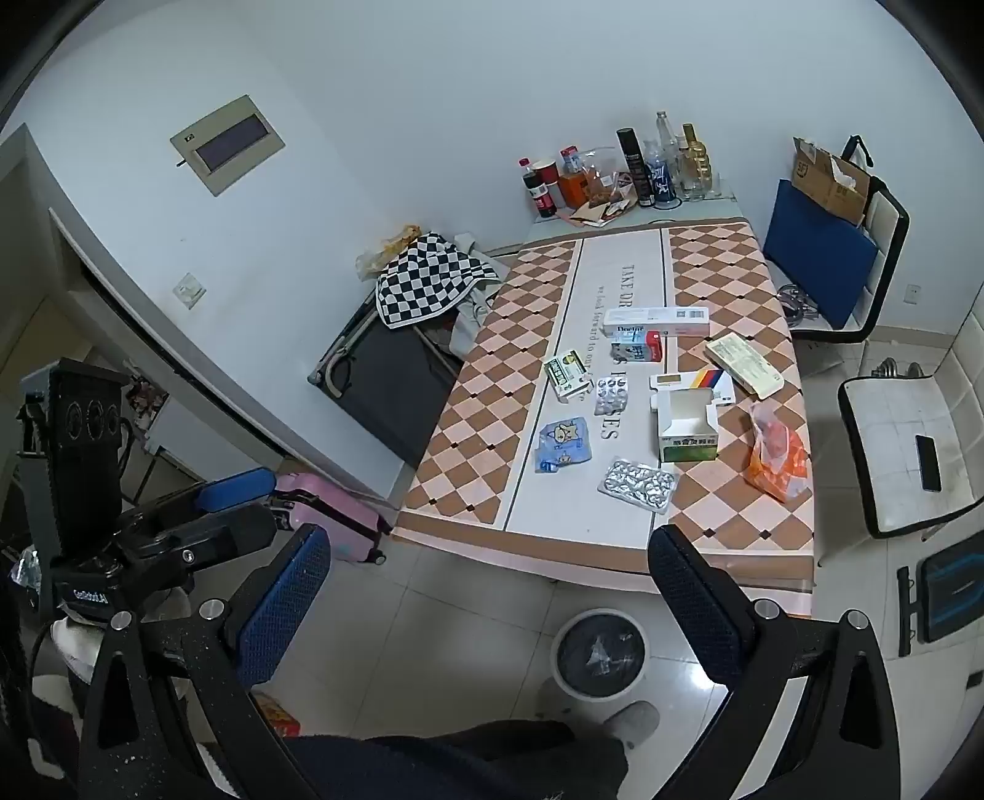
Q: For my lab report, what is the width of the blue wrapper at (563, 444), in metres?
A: Maybe 0.088 metres.
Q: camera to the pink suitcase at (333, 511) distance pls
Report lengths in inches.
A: The depth is 51.6 inches.
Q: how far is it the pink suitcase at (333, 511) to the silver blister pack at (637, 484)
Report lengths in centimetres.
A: It comes to 115.7 centimetres.
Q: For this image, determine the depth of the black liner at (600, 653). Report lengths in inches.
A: About 33.0 inches.
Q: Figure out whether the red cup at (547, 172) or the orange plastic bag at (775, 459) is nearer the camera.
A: Should be the orange plastic bag.
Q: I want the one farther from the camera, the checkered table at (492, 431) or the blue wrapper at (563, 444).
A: The checkered table sits farther back.
